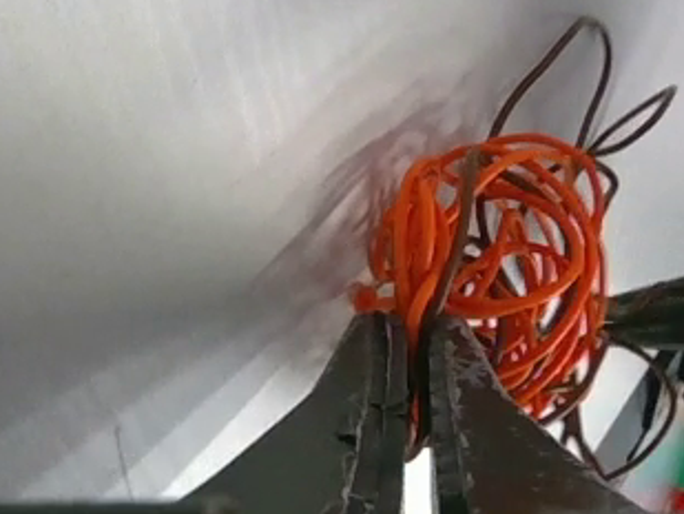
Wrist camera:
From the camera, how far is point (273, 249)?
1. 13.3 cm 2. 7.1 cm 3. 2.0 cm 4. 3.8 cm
1.

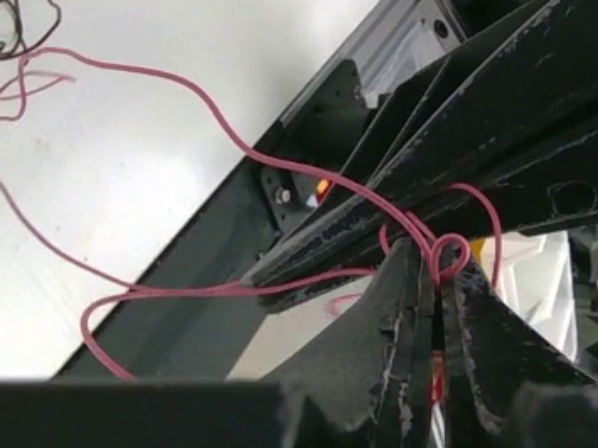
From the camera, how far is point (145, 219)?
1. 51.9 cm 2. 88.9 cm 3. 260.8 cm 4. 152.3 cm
1.

